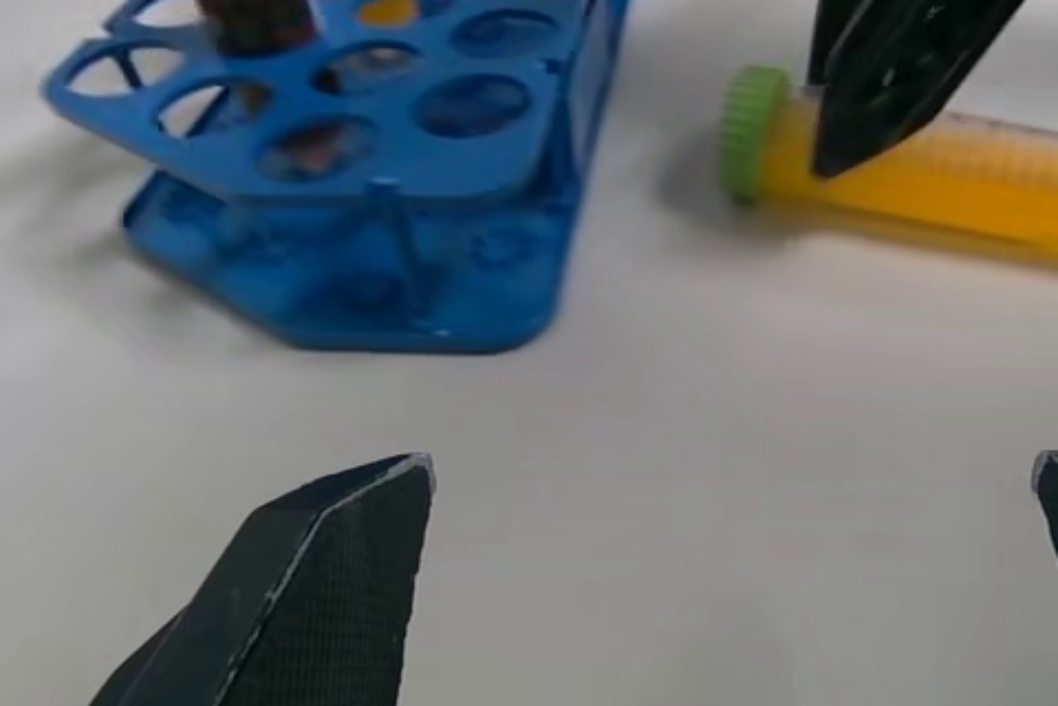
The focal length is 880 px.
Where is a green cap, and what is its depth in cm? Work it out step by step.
Position in the image: (757, 93)
Endpoints: (729, 192), (765, 67)
Span in pixels = √((765 - 729)² + (192 - 67)²) = 130 px
Physical span ≈ 3.4 cm
Distance = focal length × physical span / span in pixels = 880 × 3.4 / 130 = 23.0 cm
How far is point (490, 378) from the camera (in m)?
0.206
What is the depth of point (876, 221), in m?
0.236
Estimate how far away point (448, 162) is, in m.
0.194
